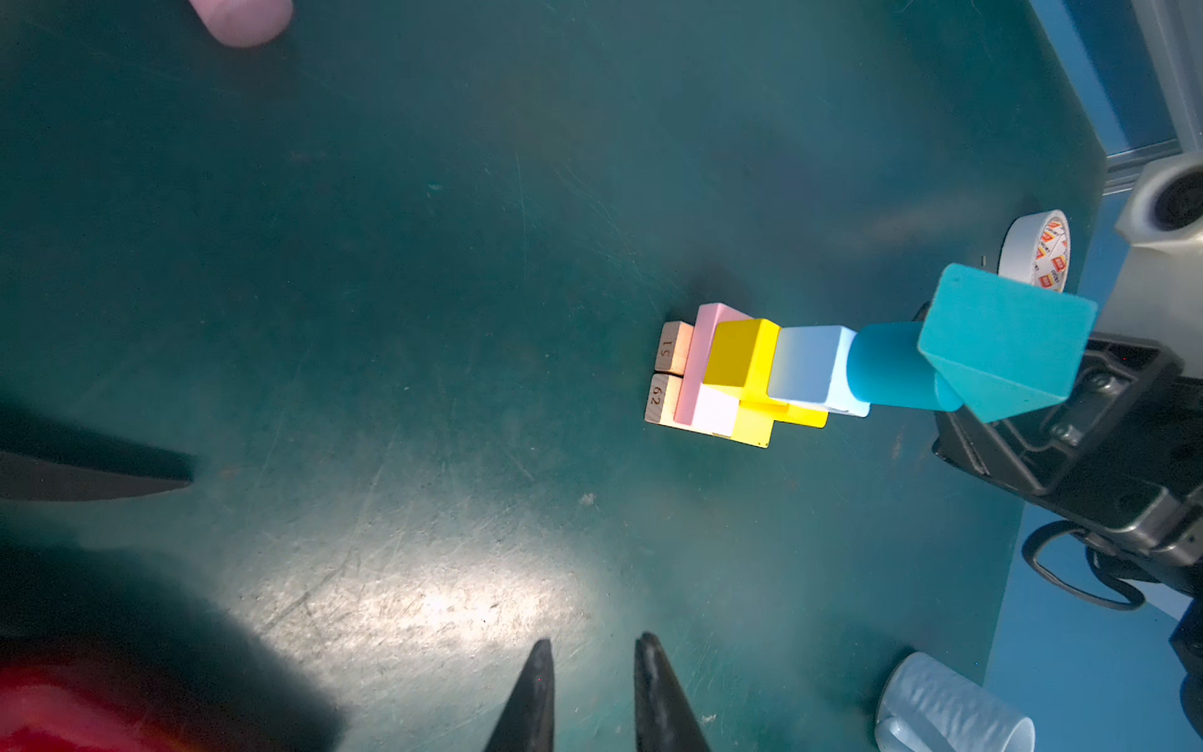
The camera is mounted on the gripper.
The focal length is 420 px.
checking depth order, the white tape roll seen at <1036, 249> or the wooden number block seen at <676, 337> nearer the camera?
The wooden number block
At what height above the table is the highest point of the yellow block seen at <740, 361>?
Approximately 58 millimetres
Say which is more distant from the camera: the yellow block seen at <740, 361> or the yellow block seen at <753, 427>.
The yellow block seen at <753, 427>
